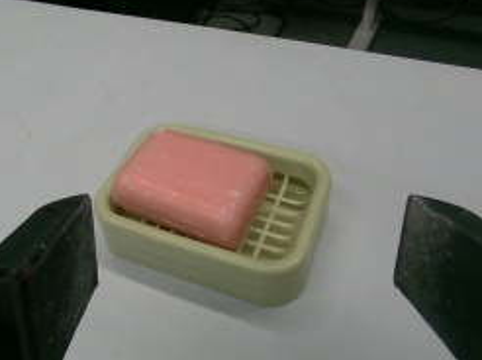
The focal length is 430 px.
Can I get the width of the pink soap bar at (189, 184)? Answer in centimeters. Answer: 5.4
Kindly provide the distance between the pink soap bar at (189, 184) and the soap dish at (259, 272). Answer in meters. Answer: 0.058
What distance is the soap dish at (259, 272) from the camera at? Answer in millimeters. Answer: 204
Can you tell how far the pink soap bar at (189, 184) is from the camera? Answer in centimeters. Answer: 22.3
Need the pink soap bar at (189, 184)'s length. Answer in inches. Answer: 3.0
